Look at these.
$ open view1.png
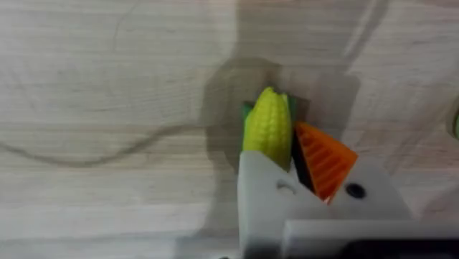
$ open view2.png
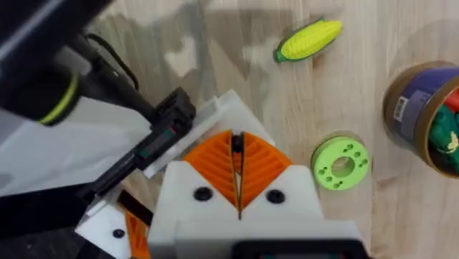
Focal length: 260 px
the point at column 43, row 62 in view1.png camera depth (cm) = 15.2
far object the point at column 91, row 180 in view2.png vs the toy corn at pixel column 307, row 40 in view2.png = toy corn at pixel column 307, row 40 in view2.png
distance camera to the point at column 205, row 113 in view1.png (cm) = 17.9
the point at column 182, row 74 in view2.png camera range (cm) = 35.8
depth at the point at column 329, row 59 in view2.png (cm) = 36.7
